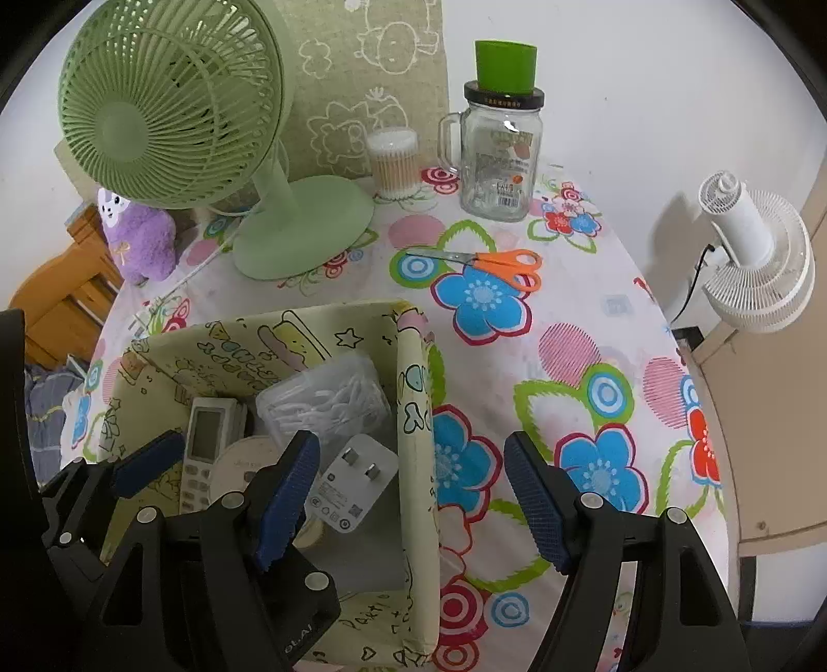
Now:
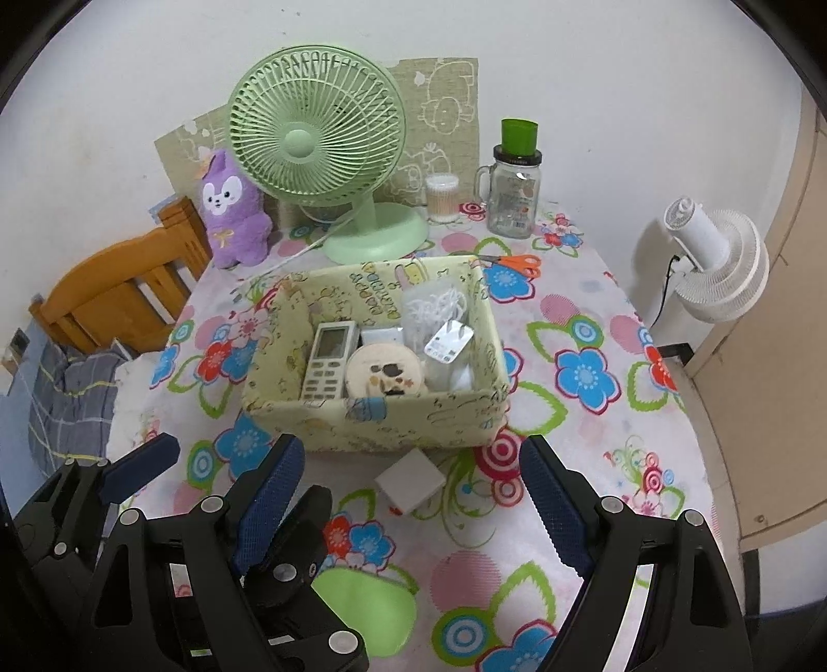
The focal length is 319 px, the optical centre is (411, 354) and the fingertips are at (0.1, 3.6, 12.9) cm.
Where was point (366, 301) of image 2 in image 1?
[237, 375]
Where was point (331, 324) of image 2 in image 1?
[207, 401]
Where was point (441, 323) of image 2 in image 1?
[341, 441]
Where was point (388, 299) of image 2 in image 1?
[268, 372]
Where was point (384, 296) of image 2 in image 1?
[261, 369]
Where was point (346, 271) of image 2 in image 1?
[192, 337]
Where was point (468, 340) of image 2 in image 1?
[386, 483]
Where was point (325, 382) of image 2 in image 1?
[201, 500]
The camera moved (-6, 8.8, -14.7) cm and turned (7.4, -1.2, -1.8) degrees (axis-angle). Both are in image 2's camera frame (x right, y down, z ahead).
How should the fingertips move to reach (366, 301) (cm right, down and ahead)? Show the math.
In image 1: (237, 375)
Lens distortion: too large to triangulate
Depth ≈ 32.6 cm
Right of the camera = (x − centre x) × depth / focal length = (366 − 411) × 32.6 / 319 = -4.6 cm
Down from the camera = (y − centre y) × depth / focal length = (301 − 354) × 32.6 / 319 = -5.4 cm
Offset = (right, down, depth) − fingertips = (-4.6, -5.4, 32.6) − (0.1, 3.6, 12.9) = (-4.7, -9.0, 19.7) cm
If I closed now, would that point be between the fingertips? no
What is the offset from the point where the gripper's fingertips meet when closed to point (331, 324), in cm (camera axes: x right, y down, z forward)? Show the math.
In image 1: (207, 401)
Lens distortion: too large to triangulate
Depth ≈ 34.3 cm
Right of the camera ≈ -8.8 cm
Down from the camera ≈ -3.3 cm
Offset = (right, down, depth) − fingertips = (-8.8, -3.3, 34.3) − (0.1, 3.6, 12.9) = (-8.9, -6.9, 21.4) cm
If I closed now, would that point be between the fingertips? no
